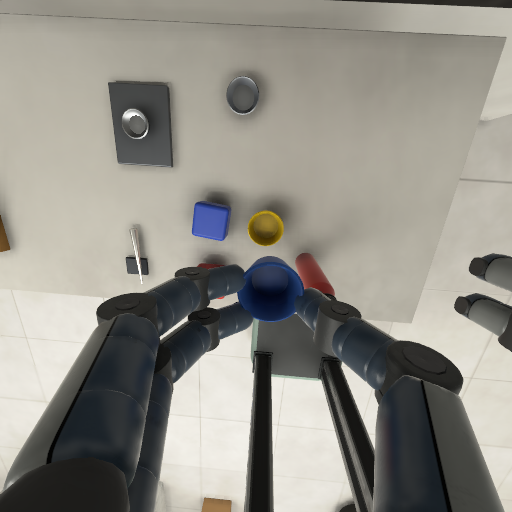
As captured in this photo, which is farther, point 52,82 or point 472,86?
point 52,82

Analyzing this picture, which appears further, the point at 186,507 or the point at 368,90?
the point at 186,507

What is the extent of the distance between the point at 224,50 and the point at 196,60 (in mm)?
38

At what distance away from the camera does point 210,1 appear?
1.431 feet

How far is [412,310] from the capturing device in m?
0.378

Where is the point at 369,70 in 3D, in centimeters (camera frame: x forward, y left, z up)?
(27.8, -14.3, 23.3)

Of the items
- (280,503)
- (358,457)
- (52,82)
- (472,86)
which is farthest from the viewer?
(280,503)

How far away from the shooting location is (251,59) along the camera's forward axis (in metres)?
0.281

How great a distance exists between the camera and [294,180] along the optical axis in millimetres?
323

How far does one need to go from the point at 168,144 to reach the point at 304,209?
0.707ft

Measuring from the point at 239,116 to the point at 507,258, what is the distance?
1.012 ft

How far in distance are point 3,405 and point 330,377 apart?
8.325 feet

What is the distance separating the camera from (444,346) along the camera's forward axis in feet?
4.525

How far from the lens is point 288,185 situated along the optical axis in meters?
0.326

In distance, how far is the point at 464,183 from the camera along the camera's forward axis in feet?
3.563

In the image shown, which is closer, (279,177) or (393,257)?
(279,177)

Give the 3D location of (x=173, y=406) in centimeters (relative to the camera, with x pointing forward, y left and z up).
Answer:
(166.1, 62.0, -113.1)

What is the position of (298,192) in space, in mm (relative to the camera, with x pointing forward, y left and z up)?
(328, -63, 94)

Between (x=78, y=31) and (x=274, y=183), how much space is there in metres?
0.313

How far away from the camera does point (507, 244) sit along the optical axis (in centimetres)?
116.6

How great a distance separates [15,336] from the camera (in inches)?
60.23

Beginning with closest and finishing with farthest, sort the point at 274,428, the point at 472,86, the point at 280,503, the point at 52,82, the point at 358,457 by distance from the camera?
1. the point at 472,86
2. the point at 52,82
3. the point at 358,457
4. the point at 274,428
5. the point at 280,503

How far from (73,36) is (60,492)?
0.453m
